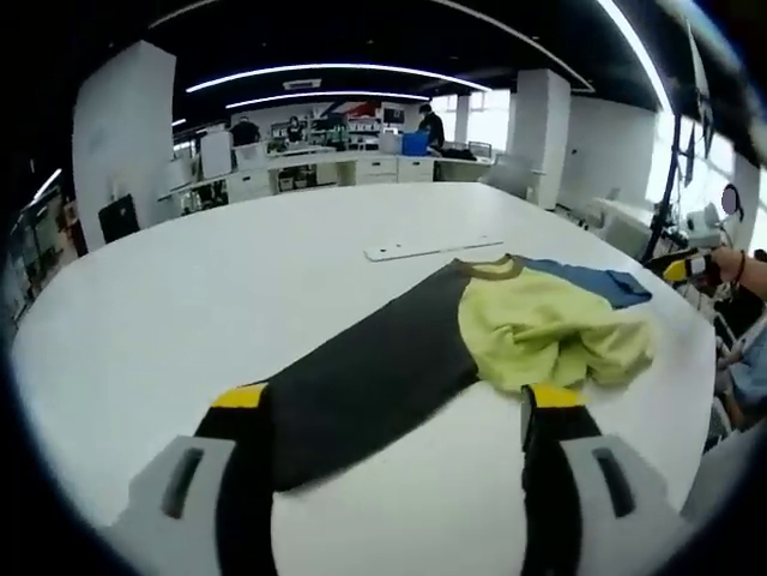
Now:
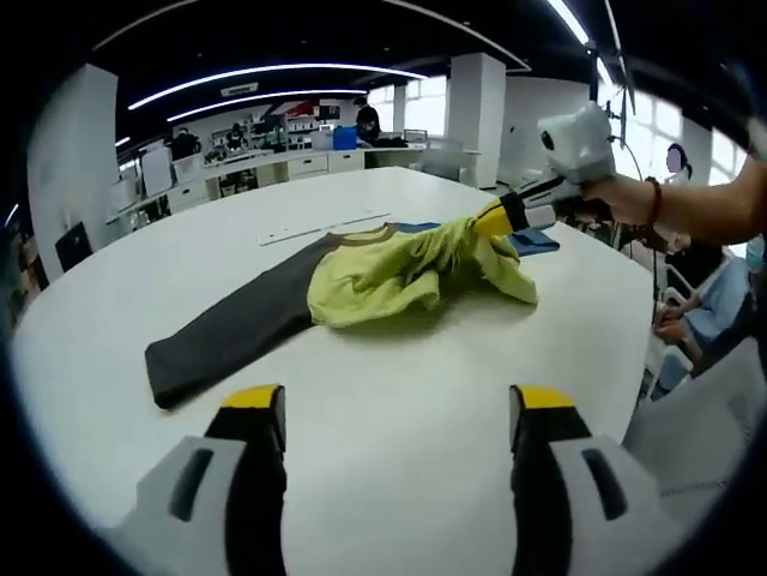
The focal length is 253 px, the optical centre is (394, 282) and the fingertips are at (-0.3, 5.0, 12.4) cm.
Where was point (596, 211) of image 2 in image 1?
[709, 274]
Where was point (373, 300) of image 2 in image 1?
[542, 358]
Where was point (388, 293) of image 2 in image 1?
[557, 352]
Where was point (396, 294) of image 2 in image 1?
[560, 353]
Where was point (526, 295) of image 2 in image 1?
[646, 355]
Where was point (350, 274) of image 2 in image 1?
[511, 322]
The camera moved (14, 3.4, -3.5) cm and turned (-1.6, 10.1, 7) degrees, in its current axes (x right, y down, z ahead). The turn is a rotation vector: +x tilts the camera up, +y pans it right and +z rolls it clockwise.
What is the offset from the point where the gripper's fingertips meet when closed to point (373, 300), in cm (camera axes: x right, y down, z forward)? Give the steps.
Same point in image 1: (542, 358)
Lens distortion: too large to triangulate
Depth ≈ 27.6 cm
Right of the camera = (x − centre x) × depth / focal length = (373 − 394) × 27.6 / 253 = -2.3 cm
Down from the camera = (y − centre y) × depth / focal length = (300 − 282) × 27.6 / 253 = 2.0 cm
Offset = (right, down, depth) − fingertips = (-2.3, 2.0, 27.6) − (-0.3, 5.0, 12.4) = (-2.0, -3.0, 15.2) cm
Is that point where the fingertips would close? no
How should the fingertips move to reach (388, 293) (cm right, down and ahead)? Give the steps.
Same point in image 1: (557, 352)
Lens distortion: too large to triangulate
Depth ≈ 27.3 cm
Right of the camera = (x − centre x) × depth / focal length = (388 − 394) × 27.3 / 253 = -0.6 cm
Down from the camera = (y − centre y) × depth / focal length = (293 − 282) × 27.3 / 253 = 1.2 cm
Offset = (right, down, depth) − fingertips = (-0.6, 1.2, 27.3) − (-0.3, 5.0, 12.4) = (-0.3, -3.8, 14.9) cm
Is that point where the fingertips would close? no
